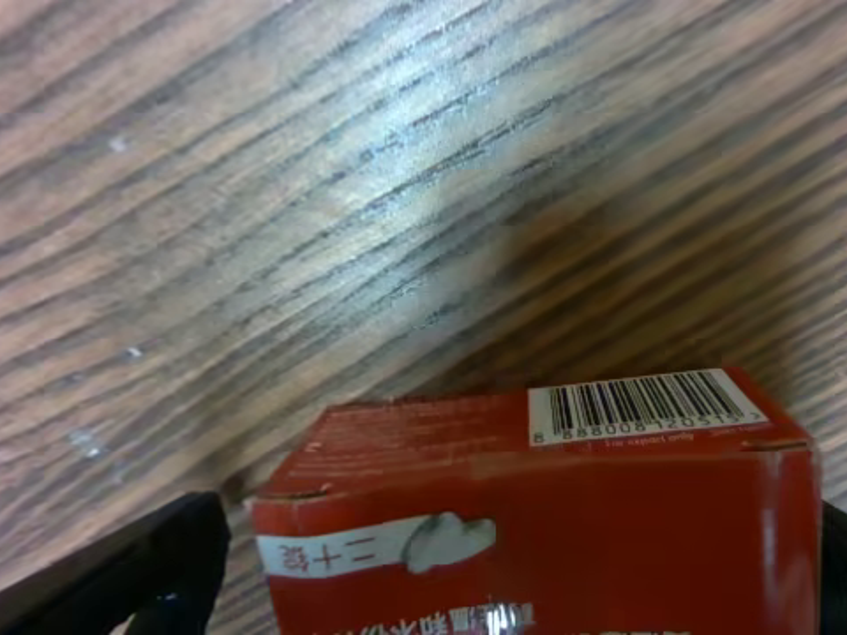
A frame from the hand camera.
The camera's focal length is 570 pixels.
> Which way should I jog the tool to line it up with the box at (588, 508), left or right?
right
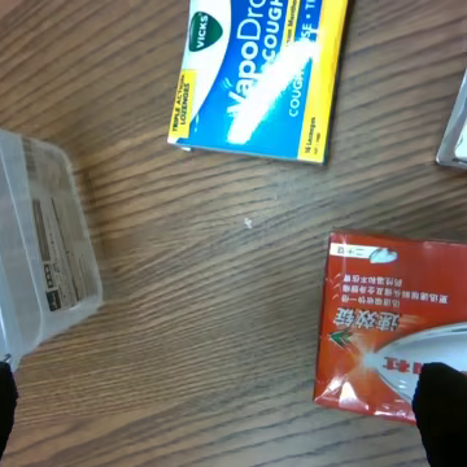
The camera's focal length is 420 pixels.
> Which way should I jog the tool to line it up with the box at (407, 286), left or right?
right
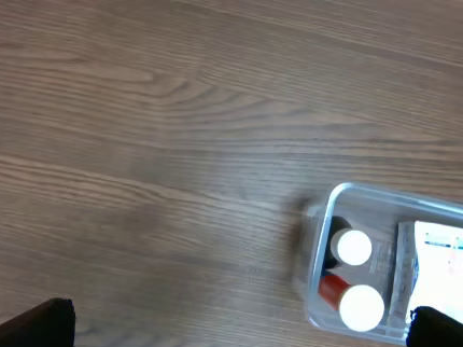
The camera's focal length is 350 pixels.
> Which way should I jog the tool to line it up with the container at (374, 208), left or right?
right
